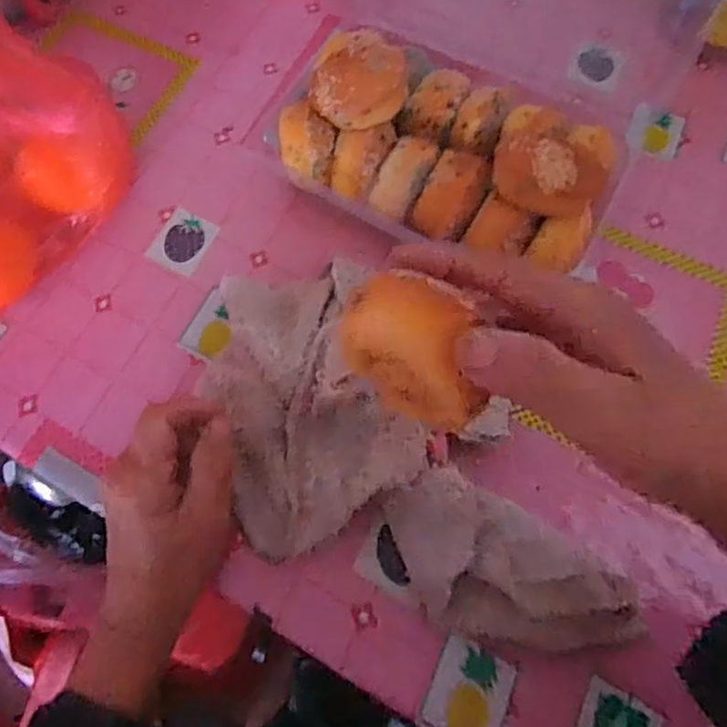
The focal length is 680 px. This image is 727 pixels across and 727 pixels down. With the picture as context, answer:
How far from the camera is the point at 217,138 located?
1.578 ft

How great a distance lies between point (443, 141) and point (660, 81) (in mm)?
197

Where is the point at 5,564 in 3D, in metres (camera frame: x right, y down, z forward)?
(-0.350, 0.191, 0.664)

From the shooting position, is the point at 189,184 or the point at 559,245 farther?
the point at 189,184

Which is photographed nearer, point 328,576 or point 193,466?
point 193,466

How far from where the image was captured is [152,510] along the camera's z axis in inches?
13.01

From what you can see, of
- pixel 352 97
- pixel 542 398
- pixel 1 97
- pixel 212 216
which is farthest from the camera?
pixel 212 216

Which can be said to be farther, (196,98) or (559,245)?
(196,98)

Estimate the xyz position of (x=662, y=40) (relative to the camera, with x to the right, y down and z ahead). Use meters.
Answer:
(0.239, -0.262, 0.545)

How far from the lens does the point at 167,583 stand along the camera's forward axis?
1.104 ft

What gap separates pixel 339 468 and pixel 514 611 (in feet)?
0.354

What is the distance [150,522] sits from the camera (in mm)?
330

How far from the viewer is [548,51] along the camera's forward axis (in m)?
0.531

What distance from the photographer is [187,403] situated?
34.8 cm

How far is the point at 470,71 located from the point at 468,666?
35.9 cm

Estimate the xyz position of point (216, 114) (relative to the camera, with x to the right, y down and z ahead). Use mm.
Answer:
(-114, -191, 487)

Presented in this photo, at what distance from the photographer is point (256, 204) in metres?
0.463

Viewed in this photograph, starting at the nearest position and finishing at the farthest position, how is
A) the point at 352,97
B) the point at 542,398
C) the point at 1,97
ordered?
the point at 542,398 < the point at 1,97 < the point at 352,97

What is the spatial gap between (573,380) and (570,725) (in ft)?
0.740

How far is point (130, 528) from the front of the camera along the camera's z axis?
331 millimetres

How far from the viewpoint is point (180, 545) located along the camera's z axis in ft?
1.109

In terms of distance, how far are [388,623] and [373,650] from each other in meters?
0.015

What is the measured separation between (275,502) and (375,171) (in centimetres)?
20.8
